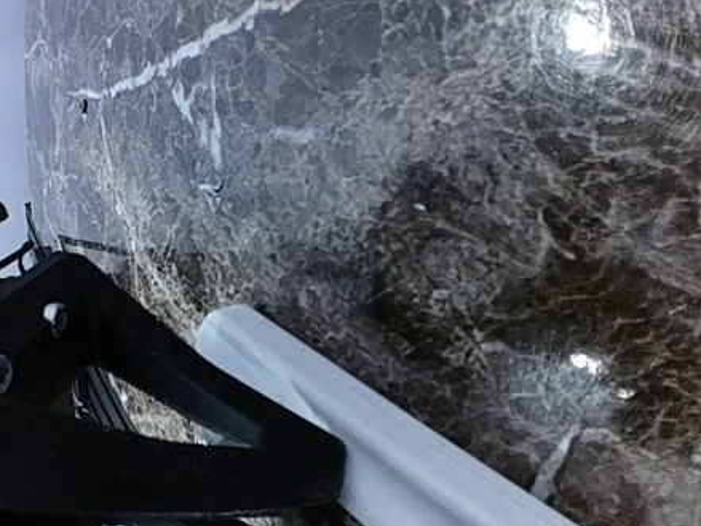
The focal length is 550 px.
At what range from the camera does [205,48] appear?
0.505 feet

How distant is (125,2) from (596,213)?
0.21 metres

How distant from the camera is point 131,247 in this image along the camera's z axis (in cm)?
24.1

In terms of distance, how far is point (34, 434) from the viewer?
0.07m

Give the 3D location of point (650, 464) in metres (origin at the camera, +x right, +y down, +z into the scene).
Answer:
(0.045, 0.028, 0.068)

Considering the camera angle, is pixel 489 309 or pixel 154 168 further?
pixel 154 168

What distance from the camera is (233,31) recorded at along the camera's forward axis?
13.9 cm

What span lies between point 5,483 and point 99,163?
0.23 metres

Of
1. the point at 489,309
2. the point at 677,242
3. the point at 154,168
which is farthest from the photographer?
the point at 154,168

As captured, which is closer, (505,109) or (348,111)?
(505,109)

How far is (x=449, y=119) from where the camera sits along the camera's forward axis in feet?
0.29

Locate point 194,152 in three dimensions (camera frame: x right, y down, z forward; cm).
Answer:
(-5.0, -3.6, 17.0)

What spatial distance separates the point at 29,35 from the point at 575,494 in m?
0.57

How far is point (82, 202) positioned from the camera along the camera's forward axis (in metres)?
0.32

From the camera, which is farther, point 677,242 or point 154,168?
point 154,168

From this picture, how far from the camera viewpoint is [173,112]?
0.585 ft

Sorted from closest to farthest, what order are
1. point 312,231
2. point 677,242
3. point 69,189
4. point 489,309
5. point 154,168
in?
point 677,242 → point 489,309 → point 312,231 → point 154,168 → point 69,189

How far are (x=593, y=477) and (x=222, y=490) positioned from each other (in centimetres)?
6.0

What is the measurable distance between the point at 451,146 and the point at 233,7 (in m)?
0.08

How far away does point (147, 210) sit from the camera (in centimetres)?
21.3

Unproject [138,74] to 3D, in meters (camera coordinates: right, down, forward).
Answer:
(-0.085, -0.078, 0.202)

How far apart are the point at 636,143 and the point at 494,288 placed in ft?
0.11

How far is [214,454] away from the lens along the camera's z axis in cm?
8.7
